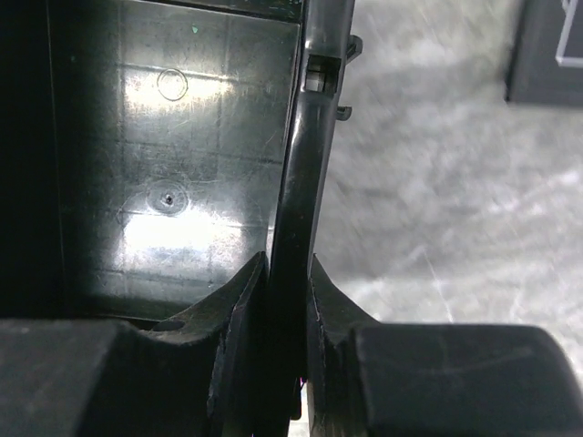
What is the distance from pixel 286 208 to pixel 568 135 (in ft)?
0.459

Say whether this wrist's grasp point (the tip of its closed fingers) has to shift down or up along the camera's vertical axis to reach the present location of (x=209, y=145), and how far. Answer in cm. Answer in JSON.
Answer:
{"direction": "up", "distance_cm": 4.9}

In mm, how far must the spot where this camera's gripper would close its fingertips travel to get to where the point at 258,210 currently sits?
27

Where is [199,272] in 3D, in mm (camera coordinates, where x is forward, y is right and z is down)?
(169, -47, 26)

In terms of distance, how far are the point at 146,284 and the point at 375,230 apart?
0.367 ft

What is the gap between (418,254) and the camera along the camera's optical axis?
0.566 feet

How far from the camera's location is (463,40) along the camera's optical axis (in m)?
0.145

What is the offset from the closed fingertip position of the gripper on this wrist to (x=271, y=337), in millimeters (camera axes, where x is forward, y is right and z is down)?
(-42, -3, 18)

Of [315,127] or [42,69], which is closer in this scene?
[315,127]

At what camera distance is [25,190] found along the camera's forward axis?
0.144 meters

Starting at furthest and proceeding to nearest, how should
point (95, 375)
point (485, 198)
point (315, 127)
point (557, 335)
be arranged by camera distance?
point (557, 335)
point (485, 198)
point (315, 127)
point (95, 375)

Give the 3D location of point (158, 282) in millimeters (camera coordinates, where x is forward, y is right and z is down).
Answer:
(170, -67, 31)

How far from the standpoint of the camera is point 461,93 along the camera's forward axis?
15.1 cm

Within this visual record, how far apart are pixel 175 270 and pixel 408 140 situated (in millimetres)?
122

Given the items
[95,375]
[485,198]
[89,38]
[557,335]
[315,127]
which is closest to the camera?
[95,375]

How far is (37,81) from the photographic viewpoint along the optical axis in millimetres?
140

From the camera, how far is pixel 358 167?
0.524ft

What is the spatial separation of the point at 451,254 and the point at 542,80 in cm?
8.2

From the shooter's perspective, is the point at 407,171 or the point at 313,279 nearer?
the point at 313,279

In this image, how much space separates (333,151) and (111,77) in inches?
3.79

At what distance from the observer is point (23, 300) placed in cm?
15.0

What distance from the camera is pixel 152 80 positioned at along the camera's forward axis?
144 mm

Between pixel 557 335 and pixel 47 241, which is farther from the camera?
pixel 557 335

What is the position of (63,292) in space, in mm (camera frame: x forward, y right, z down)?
(167, -111, 36)

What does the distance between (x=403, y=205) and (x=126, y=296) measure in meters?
0.138

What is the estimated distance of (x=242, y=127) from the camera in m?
0.148

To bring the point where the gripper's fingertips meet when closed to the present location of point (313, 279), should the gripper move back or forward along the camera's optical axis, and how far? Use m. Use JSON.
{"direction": "back", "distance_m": 0.039}
